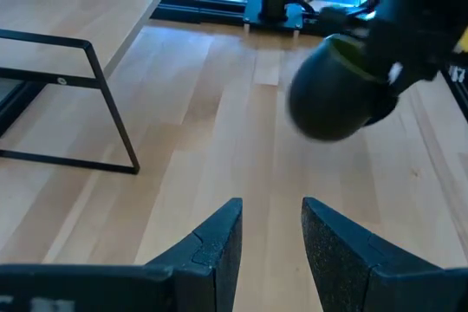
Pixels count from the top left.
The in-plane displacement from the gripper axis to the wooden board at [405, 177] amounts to 22 cm right and 10 cm down.
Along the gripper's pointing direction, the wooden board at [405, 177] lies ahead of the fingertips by 27 cm.
